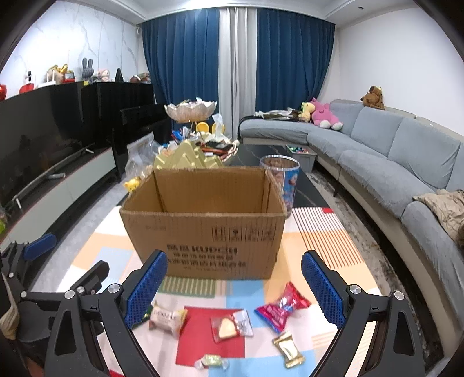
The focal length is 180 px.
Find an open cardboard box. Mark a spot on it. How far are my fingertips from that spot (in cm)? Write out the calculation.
Where the fingertips would meet: at (236, 248), depth ≈ 12.9 cm
Open cardboard box: at (203, 232), depth ≈ 22.6 cm
Ahead = object depth − fingertip depth = 22.6 − 12.9 = 9.7 cm
Right of the fingertips ≈ -4.1 cm
Down from the fingertips ≈ 0.6 cm
Total distance = √(ahead² + right² + down²) = √(9.7² + (-4.1)² + 0.6²) = 10.5 cm
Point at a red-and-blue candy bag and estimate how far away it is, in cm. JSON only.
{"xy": [283, 307], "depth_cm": 21.9}
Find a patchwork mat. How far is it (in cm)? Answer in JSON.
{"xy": [319, 232], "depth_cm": 40.0}
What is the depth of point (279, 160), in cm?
44.5
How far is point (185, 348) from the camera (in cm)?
18.4
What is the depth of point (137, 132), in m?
1.666
